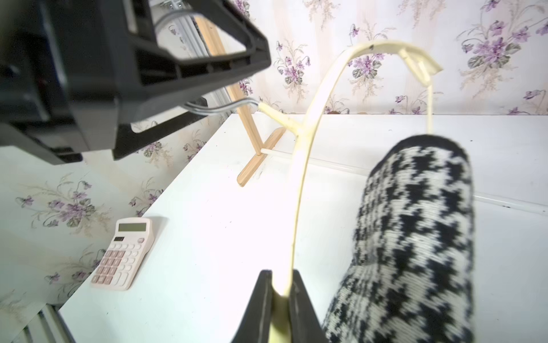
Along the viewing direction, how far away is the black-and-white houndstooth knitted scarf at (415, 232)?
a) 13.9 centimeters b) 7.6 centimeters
a) 13.9 centimeters
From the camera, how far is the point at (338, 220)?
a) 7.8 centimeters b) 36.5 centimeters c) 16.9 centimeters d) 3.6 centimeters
b) 36.5 centimeters
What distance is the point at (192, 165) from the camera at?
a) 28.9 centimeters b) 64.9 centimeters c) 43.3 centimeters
b) 64.9 centimeters
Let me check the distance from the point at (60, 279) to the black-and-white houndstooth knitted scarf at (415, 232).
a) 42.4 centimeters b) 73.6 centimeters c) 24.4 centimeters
b) 73.6 centimeters
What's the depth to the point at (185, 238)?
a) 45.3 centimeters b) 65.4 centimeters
a) 45.3 centimeters
